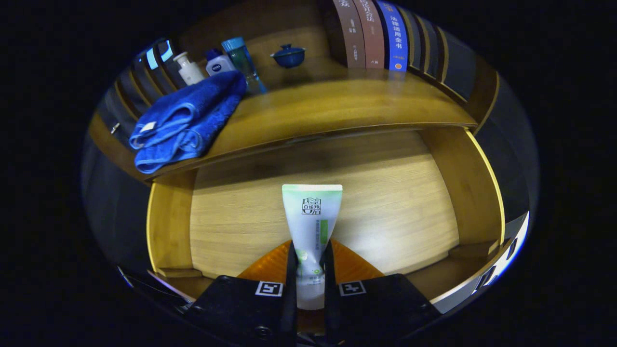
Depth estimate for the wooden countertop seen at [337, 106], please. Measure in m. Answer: 0.151 m
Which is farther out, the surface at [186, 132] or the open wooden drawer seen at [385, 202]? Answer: The open wooden drawer seen at [385, 202]
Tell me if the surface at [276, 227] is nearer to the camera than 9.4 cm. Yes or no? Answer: No
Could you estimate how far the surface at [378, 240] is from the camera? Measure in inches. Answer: 7.1 in
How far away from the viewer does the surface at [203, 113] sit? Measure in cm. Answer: 13.3 cm
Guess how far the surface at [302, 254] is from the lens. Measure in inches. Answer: 4.5 in
